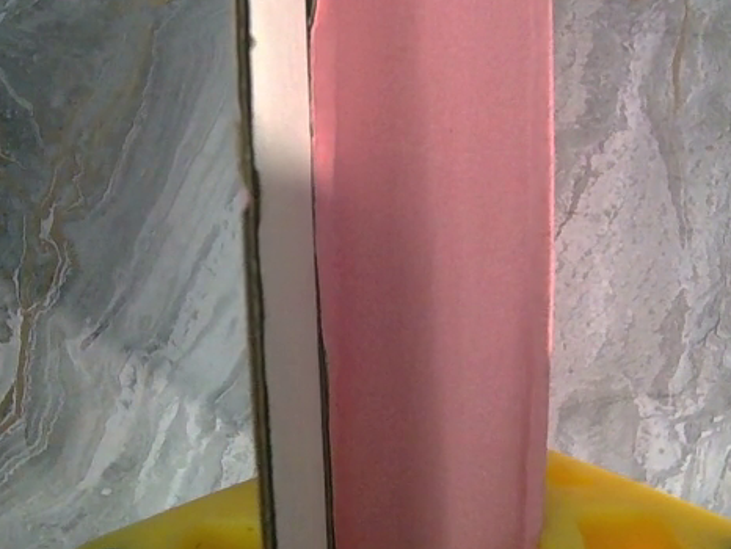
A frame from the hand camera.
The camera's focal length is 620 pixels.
Q: i need the depth for the surface at (705, 336)
I need it in meters. Roughly is fine. Tell me briefly.
A: 0.20 m, roughly.
Q: Measure the surface at (35, 79) to the surface at (118, 109), straight line. I need it in meters. Roughly is fine. Answer in a sentence.
A: My estimate is 0.03 m.
Q: Let me know the depth of the surface at (711, 18). I need it in meters. Roughly is fine. Tell me briefly.
A: 0.20 m, roughly.
Q: How far is the surface at (35, 79) from me, looking through this camera? I need it in meters. Roughly is fine. Answer in a sentence.
A: Its depth is about 0.20 m.
Q: Give the 3D distance separating the surface at (132, 32) and the surface at (705, 336). I need it in meters. Roughly is fine. Answer in a sentence.
A: They're about 0.21 m apart.
